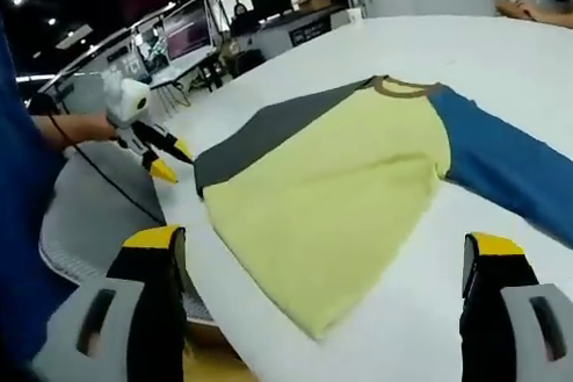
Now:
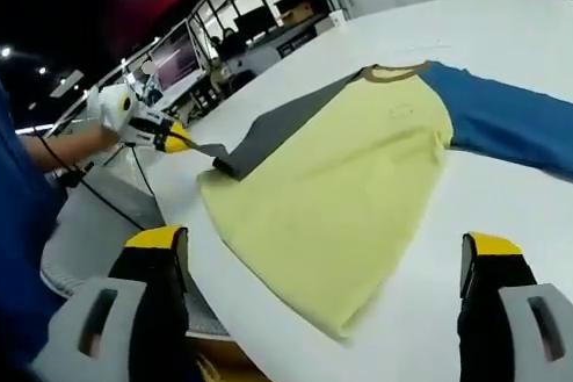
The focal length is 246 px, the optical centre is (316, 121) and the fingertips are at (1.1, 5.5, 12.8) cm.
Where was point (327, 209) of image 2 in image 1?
[318, 217]
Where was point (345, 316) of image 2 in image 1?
[324, 321]
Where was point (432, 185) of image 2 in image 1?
[420, 212]
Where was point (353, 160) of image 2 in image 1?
[349, 173]
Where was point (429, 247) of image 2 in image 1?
[414, 266]
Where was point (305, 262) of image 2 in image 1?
[292, 265]
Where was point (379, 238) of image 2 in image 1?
[364, 254]
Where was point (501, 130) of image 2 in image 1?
[495, 171]
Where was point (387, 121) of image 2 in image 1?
[389, 139]
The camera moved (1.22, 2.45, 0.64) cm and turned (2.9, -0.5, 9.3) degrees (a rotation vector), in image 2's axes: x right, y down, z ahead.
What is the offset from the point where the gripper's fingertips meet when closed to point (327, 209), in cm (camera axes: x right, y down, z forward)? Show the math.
In image 1: (318, 217)
Lens distortion: too large to triangulate
Depth ≈ 23.9 cm
Right of the camera ≈ 1.2 cm
Down from the camera ≈ 8.9 cm
Offset = (right, down, depth) − fingertips = (1.2, 8.9, 23.9) − (1.1, 5.5, 12.8) = (0.1, 3.4, 11.1) cm
Would the fingertips close on that exact spot? no
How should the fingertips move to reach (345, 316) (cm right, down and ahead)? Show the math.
In image 1: (324, 321)
Lens distortion: too large to triangulate
Depth ≈ 13.4 cm
Right of the camera ≈ 2.1 cm
Down from the camera ≈ 13.9 cm
Offset = (right, down, depth) − fingertips = (2.1, 13.9, 13.4) − (1.1, 5.5, 12.8) = (1.0, 8.4, 0.6) cm
Would the fingertips close on that exact spot? no
